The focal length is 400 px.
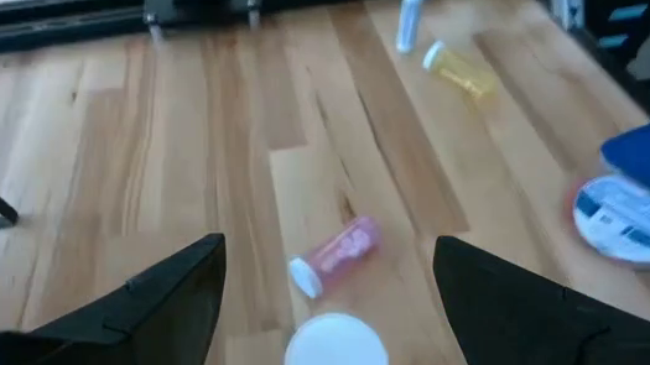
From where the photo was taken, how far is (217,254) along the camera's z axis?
0.305 feet

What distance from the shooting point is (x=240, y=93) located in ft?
1.24

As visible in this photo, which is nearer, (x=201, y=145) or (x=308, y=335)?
(x=308, y=335)

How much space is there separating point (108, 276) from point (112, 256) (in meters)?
0.01

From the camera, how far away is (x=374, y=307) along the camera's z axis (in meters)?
0.26

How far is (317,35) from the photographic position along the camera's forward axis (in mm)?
428

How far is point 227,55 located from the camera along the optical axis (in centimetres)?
41.2

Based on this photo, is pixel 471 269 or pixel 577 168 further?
pixel 577 168

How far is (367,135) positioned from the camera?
34.3 centimetres

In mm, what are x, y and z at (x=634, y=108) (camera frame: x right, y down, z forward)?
(266, -64, 358)

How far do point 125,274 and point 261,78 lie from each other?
21.8 centimetres

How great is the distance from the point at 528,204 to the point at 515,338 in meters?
0.25

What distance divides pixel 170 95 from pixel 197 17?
0.10 meters

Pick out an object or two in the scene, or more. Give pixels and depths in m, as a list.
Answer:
- pink bottle [334,256]: 0.263 m
- white cap [336,358]: 0.177 m

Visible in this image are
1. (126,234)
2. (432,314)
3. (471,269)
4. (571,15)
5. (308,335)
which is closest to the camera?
(471,269)

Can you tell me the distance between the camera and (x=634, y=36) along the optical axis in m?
0.58

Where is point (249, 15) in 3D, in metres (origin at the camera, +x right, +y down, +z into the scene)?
(-0.082, -0.181, 0.431)

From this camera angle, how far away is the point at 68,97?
14.92 inches
